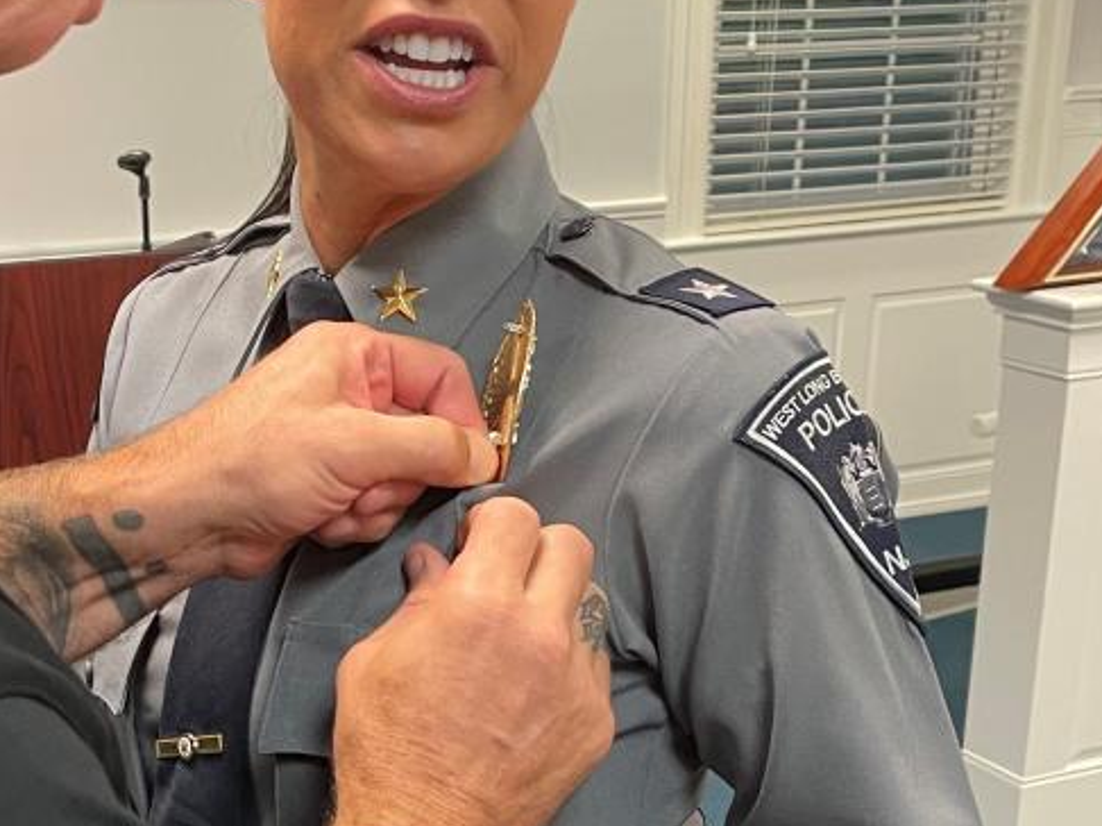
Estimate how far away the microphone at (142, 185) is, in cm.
387.1
